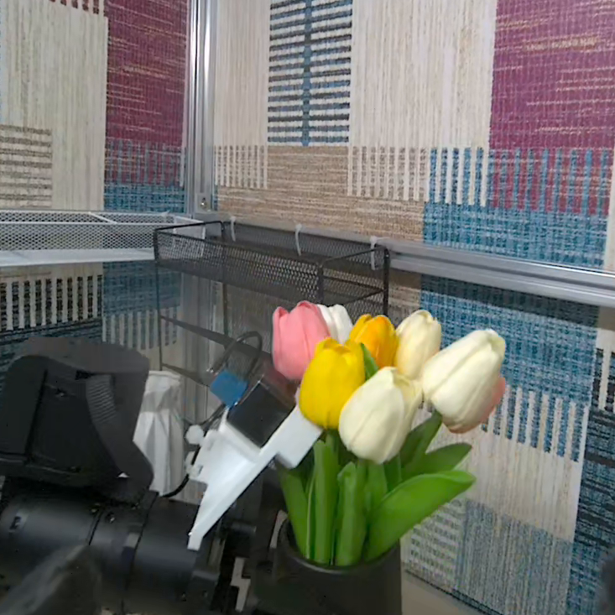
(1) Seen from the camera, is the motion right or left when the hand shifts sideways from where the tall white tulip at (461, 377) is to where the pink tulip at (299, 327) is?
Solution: left
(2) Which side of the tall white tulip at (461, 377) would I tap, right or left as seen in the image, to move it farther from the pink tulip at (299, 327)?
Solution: left
